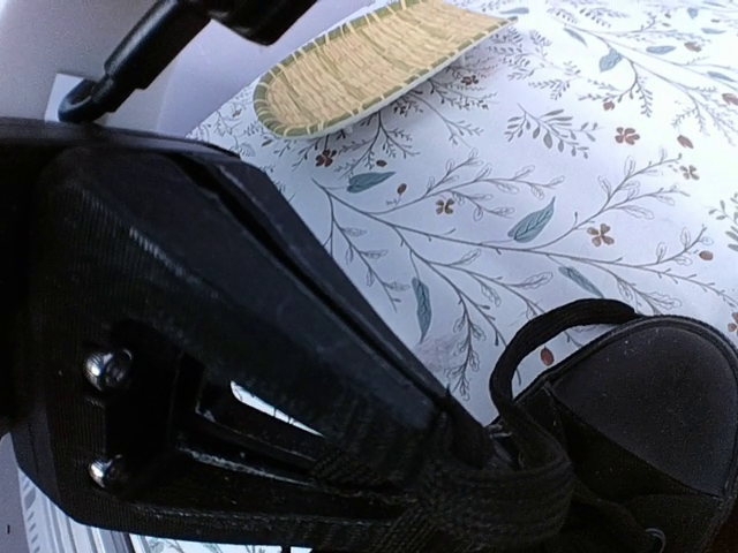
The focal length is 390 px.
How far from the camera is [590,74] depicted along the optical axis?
23.0 cm

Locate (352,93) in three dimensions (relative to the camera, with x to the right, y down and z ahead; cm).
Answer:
(-1.5, -15.1, 30.5)

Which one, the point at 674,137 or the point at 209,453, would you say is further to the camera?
the point at 674,137

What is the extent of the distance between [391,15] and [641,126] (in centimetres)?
25.4

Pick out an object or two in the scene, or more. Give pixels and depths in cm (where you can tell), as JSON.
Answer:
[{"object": "taut lace", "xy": [543, 485]}, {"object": "yellow woven mat", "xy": [369, 63], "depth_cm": 31.8}]

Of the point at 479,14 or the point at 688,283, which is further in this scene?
the point at 479,14

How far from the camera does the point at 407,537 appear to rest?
0.055 metres

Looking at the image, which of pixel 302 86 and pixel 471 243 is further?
pixel 302 86

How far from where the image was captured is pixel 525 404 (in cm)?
12.0

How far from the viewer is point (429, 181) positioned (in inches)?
9.07

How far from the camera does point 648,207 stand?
16.7 cm

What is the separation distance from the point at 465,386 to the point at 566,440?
6.3cm

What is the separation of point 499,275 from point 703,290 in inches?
4.06

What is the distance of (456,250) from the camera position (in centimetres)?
19.9

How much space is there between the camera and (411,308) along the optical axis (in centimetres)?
19.2

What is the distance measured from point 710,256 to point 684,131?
92 mm

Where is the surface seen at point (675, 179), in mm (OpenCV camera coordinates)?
(168, -53, 168)

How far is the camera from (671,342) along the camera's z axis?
10.0cm
